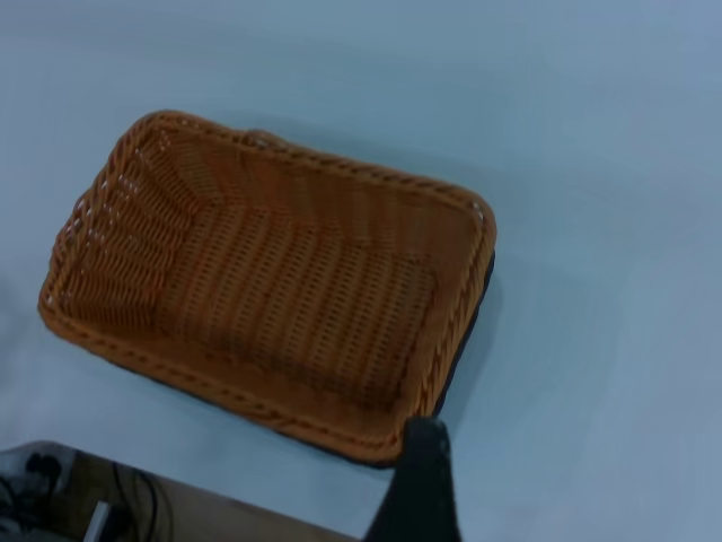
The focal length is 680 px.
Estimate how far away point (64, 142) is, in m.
0.738
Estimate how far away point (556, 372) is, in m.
0.563
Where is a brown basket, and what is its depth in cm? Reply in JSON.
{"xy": [282, 282], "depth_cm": 59.5}
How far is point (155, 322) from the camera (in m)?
0.605
